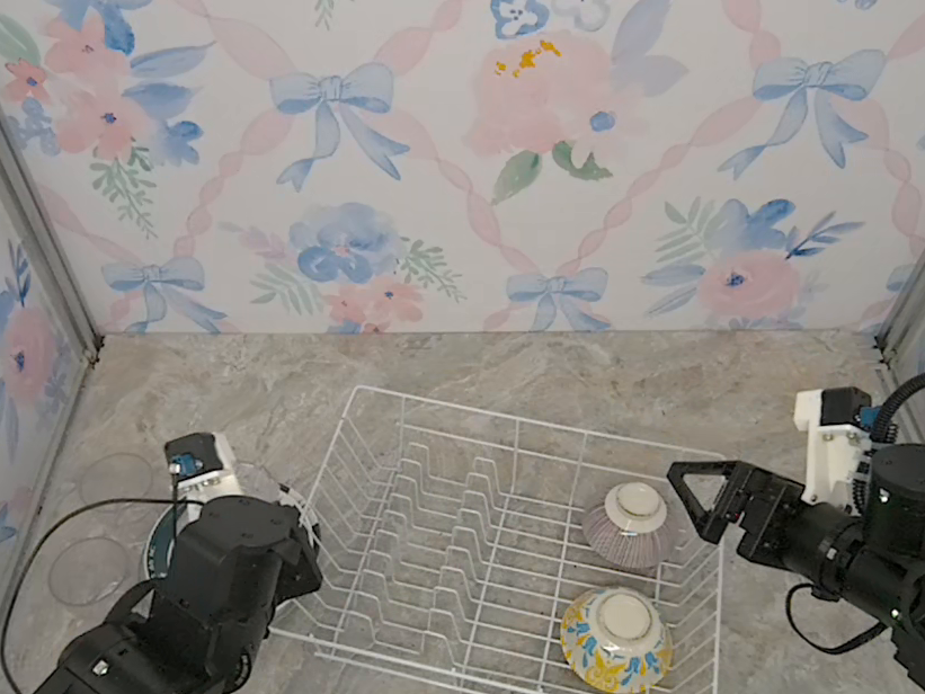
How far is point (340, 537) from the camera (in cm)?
97.5
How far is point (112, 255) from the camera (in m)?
1.147
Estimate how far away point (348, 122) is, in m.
1.003
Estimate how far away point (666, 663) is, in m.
0.880
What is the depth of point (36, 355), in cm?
114.1
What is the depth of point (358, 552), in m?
0.984
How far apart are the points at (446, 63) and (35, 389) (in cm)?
68.9
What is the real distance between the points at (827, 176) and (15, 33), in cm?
95.8
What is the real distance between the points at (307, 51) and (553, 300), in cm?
48.0
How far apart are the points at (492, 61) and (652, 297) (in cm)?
42.6
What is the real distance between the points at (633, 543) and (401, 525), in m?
0.272
